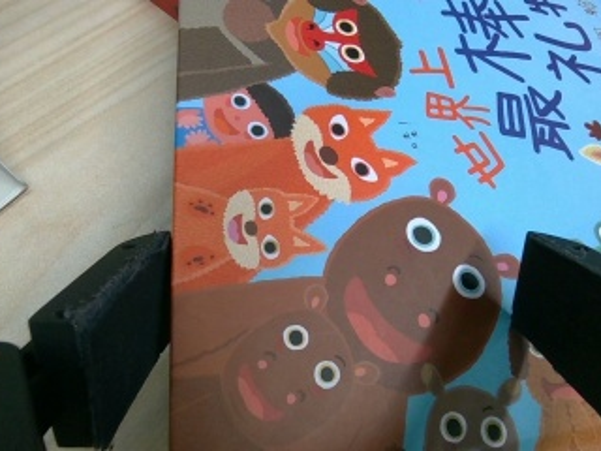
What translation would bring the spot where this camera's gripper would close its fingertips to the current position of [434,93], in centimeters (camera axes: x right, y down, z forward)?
(2.6, -4.5, 0.2)

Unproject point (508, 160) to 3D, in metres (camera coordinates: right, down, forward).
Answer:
(0.057, -0.018, 0.109)

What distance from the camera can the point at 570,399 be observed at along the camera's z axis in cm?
8.7

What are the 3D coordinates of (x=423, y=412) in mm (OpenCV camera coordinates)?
(25, 38, 82)

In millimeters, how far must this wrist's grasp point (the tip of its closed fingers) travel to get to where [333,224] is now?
23

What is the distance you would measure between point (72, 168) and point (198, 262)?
7.4 centimetres

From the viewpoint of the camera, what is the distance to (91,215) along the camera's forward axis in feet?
0.414

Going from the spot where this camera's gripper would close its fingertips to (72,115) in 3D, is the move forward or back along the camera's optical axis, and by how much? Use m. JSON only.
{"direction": "forward", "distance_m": 0.023}

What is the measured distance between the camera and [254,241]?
0.087 m

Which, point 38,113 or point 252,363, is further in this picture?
point 38,113

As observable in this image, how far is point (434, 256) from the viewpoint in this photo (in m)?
0.094

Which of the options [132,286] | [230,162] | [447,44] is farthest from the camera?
[447,44]

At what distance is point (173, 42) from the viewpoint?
156 millimetres

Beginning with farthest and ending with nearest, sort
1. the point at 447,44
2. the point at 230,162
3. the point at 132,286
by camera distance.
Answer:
1. the point at 447,44
2. the point at 230,162
3. the point at 132,286

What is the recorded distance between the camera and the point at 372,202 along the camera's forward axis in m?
0.096

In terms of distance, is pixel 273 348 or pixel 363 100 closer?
pixel 273 348

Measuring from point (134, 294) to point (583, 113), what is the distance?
0.466 ft

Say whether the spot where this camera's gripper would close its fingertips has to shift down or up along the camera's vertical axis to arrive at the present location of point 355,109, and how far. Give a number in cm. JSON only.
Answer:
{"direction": "up", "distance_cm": 3.7}

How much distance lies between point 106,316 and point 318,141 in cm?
6.1

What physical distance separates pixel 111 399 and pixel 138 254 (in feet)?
0.081

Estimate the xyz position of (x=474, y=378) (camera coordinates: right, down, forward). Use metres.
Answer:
(0.037, 0.033, 0.086)

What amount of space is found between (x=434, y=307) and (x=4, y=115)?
14.2 centimetres

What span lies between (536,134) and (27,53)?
6.64 inches

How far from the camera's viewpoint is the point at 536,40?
5.60 inches

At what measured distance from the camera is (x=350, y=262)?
0.294 feet

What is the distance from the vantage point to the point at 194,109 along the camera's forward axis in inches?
3.77
